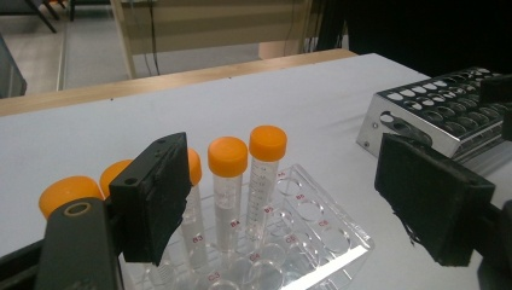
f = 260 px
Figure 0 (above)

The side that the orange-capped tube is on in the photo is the left.
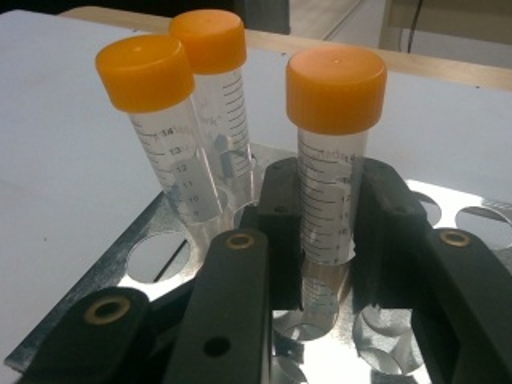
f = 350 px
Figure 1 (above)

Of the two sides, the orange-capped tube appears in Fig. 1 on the right.
